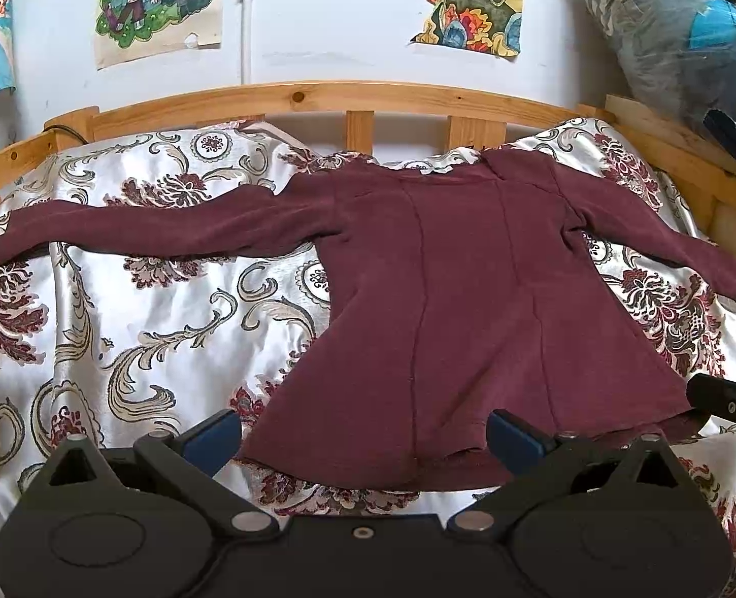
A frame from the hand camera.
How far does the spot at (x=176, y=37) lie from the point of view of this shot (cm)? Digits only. 50.6
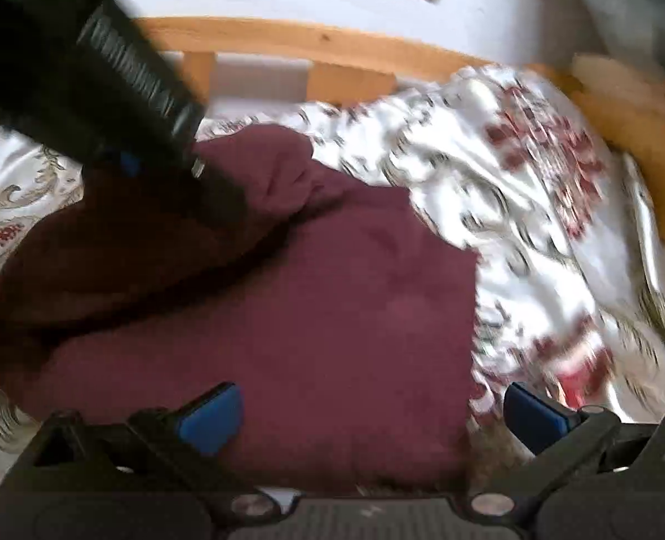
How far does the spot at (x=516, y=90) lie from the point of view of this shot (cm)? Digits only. 39.4
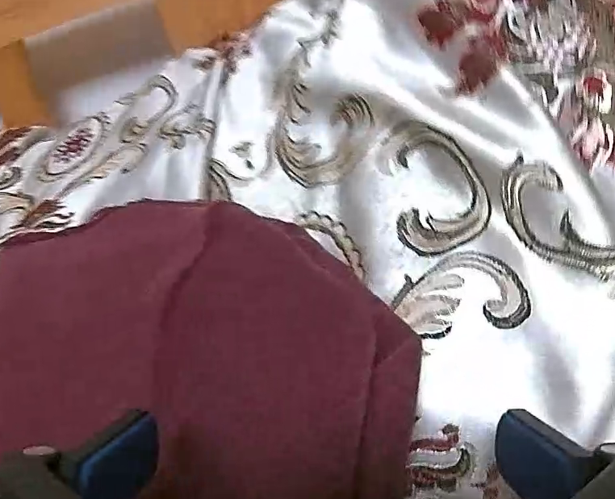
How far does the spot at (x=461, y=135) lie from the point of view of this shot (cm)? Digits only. 25.1
